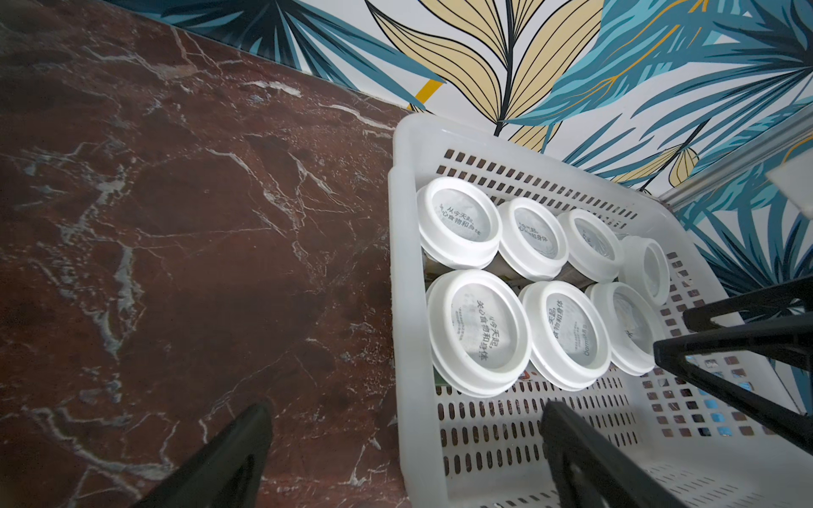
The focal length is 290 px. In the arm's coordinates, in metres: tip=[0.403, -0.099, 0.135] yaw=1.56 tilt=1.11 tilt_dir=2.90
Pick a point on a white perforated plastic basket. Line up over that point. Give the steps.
White perforated plastic basket: pixel (472, 461)
Going straight down, the gripper lands at: (327, 434)
Offset right in the picture ≈ 0.106 m
Offset up in the picture ≈ -0.014 m
Picture right, in the arm's axes = (cos(yaw), sin(yaw)) = (cos(1.56), sin(1.56)) = (0.011, 1.000)
Picture up, in the arm's axes = (-sin(yaw), cos(yaw)) = (-1.000, 0.011)
Move = offset right * picture right + offset up * picture up = 0.106 * (0.011, 1.000) + (-0.014) * (-1.000, 0.011) = (0.015, 0.106) m
New position = tip + move = (0.403, -0.099) + (0.015, 0.106) = (0.418, 0.007) m
Length of the move = sqrt(0.015^2 + 0.106^2) = 0.107 m
Lined up already (within 0.02 m)? 0.107 >= 0.02, so no
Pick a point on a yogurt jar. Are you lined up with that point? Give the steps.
Yogurt jar: pixel (478, 320)
Going straight down, the gripper lands at: (327, 434)
Offset right in the picture ≈ 0.069 m
Offset up in the picture ≈ 0.056 m
Picture right, in the arm's axes = (cos(yaw), sin(yaw)) = (cos(1.56), sin(1.56)) = (0.011, 1.000)
Picture up, in the arm's axes = (-sin(yaw), cos(yaw)) = (-1.000, 0.011)
Move = offset right * picture right + offset up * picture up = 0.069 * (0.011, 1.000) + 0.056 * (-1.000, 0.011) = (-0.055, 0.070) m
New position = tip + move = (0.403, -0.099) + (-0.055, 0.070) = (0.348, -0.029) m
Length of the move = sqrt((-0.055)^2 + 0.070^2) = 0.089 m
Lined up (within 0.02 m)? 0.089 >= 0.02, so no
